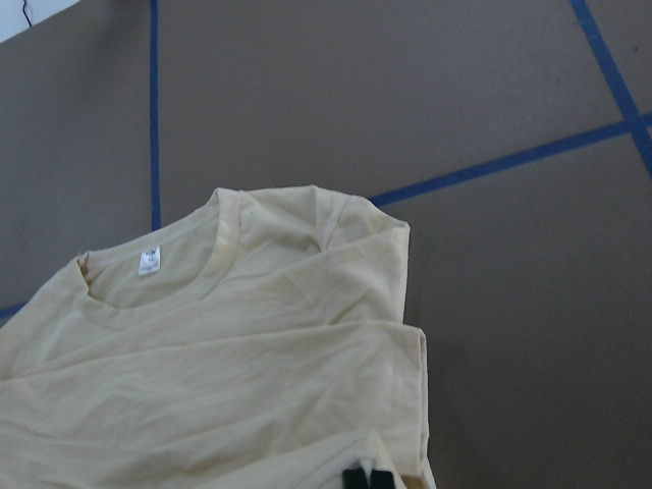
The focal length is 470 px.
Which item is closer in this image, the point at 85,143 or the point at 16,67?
the point at 85,143

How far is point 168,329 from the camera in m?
0.391

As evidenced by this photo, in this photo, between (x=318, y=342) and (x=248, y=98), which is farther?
(x=248, y=98)

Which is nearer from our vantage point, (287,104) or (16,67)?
(287,104)

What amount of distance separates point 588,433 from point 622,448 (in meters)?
0.018

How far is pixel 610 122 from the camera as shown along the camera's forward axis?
1.071 feet

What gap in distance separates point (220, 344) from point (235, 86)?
25.3cm

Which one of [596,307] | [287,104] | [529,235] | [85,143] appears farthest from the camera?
[85,143]

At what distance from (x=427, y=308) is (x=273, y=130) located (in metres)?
0.214

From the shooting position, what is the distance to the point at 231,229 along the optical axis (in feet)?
1.296

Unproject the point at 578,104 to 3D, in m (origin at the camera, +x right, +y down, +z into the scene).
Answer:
(0.181, -0.100, 0.339)

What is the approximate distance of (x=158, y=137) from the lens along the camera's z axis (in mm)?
482

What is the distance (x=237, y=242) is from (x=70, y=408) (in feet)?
0.657

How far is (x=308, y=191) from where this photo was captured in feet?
1.263

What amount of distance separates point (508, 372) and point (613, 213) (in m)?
0.125

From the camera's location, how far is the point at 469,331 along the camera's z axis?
1.035 feet

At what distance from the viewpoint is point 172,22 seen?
0.533 metres

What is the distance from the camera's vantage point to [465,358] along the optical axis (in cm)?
31.1

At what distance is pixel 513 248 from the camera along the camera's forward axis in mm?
323

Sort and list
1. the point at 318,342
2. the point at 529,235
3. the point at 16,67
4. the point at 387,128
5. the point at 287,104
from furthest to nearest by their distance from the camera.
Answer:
the point at 16,67 > the point at 287,104 > the point at 387,128 > the point at 318,342 > the point at 529,235

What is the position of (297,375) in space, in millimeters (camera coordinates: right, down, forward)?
(-21, 97, 345)

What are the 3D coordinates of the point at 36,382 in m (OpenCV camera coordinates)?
(-0.259, 0.124, 0.418)

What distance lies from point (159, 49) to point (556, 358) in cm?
49.7
